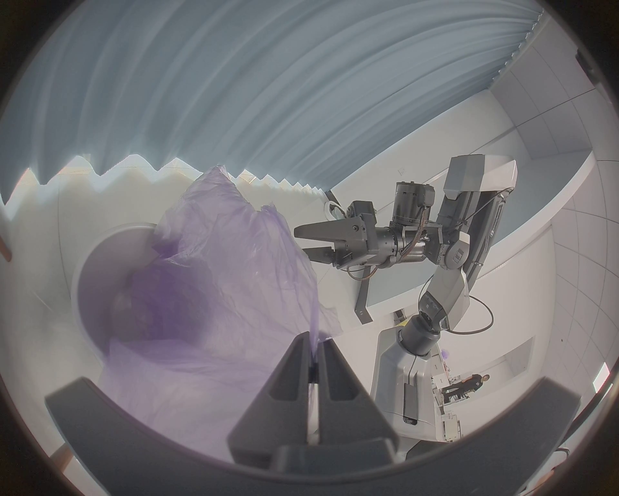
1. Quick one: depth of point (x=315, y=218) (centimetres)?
142.0
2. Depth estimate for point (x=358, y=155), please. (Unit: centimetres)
139.9
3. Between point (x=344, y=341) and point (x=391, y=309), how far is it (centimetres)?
40.7
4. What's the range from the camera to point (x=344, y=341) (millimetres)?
914
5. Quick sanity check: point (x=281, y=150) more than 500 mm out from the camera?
Yes
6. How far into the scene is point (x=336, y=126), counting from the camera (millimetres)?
845
